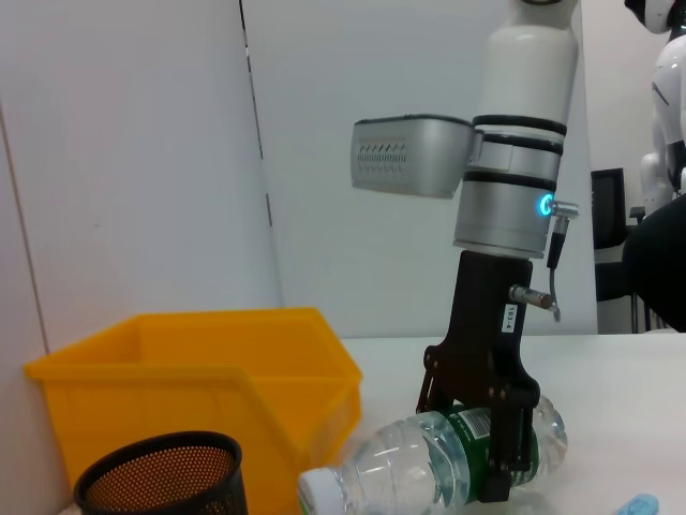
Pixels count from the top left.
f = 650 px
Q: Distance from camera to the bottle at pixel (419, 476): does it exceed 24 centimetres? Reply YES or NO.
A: YES
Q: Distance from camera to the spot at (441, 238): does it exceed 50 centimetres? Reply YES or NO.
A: YES
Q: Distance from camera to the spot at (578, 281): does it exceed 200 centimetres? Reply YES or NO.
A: NO
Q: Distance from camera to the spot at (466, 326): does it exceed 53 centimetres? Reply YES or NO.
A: NO
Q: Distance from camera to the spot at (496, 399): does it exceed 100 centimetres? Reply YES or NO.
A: NO
